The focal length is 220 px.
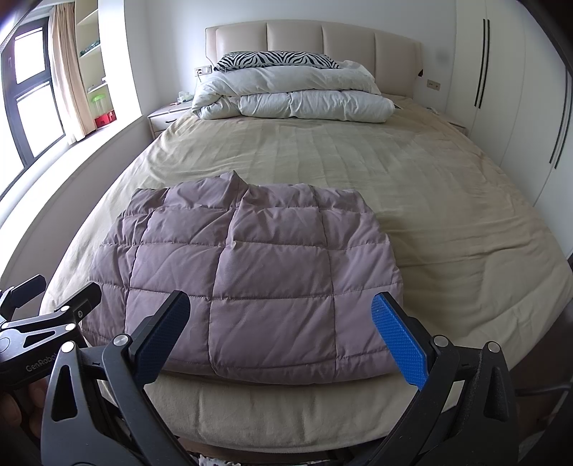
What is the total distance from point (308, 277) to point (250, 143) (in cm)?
59.8

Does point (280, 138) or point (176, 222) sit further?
point (280, 138)

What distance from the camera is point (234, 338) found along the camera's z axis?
0.672 feet

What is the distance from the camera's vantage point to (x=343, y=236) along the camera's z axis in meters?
0.307

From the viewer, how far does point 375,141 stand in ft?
2.388

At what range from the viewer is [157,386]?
0.217m

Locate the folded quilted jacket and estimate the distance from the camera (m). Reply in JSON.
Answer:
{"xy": [250, 280], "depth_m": 0.238}

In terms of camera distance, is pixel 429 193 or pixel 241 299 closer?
pixel 241 299

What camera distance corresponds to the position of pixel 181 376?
0.763 feet

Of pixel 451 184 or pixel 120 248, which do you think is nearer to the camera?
pixel 120 248

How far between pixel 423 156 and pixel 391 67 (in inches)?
53.73

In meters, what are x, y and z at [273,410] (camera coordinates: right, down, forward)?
(-0.008, 0.224, 0.206)

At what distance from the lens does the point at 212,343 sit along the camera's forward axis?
0.201 metres

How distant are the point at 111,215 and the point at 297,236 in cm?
51.3

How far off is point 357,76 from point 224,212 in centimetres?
91.9

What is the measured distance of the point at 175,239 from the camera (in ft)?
0.924

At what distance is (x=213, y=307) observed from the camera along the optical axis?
22.3cm

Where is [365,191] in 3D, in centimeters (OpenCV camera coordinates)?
(20.9, -9.3, 50.7)
